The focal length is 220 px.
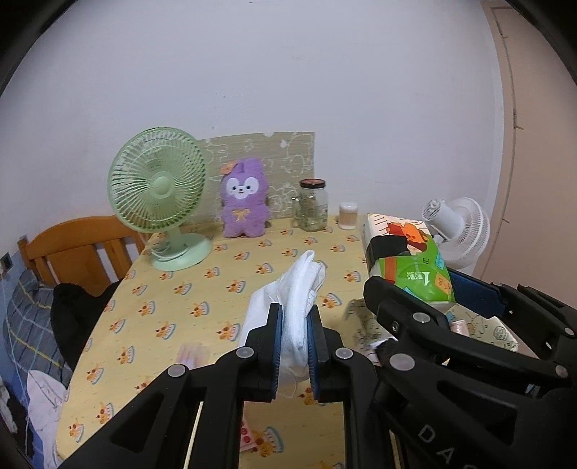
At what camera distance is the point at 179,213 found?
0.411m

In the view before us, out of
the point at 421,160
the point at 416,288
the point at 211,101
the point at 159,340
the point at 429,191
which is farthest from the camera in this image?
the point at 429,191

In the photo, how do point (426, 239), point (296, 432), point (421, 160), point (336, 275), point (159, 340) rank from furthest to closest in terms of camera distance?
point (421, 160), point (336, 275), point (159, 340), point (296, 432), point (426, 239)

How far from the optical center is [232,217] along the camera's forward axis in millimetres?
576

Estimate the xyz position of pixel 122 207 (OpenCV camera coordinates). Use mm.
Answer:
(-318, -84, 323)

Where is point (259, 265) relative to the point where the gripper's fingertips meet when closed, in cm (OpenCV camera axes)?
(-6.9, -0.6, 35.1)

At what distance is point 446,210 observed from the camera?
60.8cm

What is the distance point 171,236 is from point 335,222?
18.75 inches

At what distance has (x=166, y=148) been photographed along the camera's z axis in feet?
1.087

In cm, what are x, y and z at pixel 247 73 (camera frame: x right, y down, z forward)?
(-12.3, -50.9, 47.3)

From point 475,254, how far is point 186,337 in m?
0.842

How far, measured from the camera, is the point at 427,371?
4.1 cm

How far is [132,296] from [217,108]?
538 mm

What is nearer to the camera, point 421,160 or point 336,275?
point 336,275

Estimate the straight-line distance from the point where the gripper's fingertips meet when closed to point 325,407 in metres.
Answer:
0.177

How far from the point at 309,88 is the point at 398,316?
67.5 centimetres

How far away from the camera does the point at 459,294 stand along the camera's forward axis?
10.6 centimetres

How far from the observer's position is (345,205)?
2.012 feet

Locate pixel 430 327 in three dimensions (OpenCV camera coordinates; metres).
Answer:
(0.047, 0.025, 0.061)

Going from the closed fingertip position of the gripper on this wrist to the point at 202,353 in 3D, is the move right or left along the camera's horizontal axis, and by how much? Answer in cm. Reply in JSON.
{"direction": "left", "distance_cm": 13.0}

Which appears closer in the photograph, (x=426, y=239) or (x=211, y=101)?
(x=426, y=239)

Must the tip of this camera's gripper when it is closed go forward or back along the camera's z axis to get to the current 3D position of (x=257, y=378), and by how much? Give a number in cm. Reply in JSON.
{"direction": "back", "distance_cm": 6.3}

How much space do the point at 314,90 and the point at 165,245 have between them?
0.608m

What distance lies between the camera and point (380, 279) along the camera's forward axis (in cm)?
10.5

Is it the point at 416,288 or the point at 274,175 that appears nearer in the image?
the point at 416,288

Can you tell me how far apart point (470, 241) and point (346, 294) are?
54.5 centimetres

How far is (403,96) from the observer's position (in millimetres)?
556
